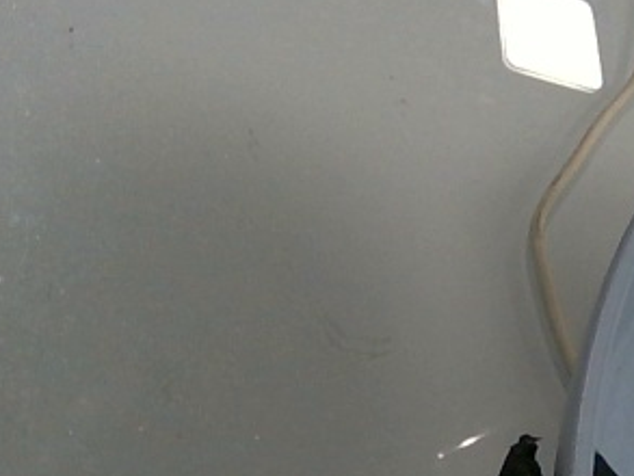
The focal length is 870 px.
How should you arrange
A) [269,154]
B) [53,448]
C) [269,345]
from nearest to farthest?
1. [53,448]
2. [269,345]
3. [269,154]

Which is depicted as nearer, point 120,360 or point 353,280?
point 120,360

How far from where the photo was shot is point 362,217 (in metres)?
0.407

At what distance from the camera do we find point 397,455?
356 millimetres

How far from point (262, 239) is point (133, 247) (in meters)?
0.055

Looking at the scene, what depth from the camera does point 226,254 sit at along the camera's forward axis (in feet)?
1.226

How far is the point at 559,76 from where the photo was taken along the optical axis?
0.499m

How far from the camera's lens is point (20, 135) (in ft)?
1.217

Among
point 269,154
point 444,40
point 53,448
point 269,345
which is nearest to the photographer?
point 53,448

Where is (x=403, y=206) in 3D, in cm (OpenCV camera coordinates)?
(4.2, -1.5, 41.7)

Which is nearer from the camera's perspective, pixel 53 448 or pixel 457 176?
pixel 53 448

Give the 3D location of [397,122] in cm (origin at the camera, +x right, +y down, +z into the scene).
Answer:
(4.1, -5.9, 44.0)

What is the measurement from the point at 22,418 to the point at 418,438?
0.502 ft

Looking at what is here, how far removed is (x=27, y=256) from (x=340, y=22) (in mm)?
205

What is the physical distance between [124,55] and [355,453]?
204 millimetres

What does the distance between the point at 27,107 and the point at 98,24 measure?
0.185ft

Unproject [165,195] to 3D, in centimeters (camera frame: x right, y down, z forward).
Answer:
(-6.2, -1.7, 37.9)

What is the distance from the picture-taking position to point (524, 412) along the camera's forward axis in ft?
1.266

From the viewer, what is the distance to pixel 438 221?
1.377 ft

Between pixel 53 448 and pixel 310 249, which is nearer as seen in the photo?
pixel 53 448

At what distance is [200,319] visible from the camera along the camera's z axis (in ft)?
1.169

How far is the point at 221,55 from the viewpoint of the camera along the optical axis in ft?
1.390

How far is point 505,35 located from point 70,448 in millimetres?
330
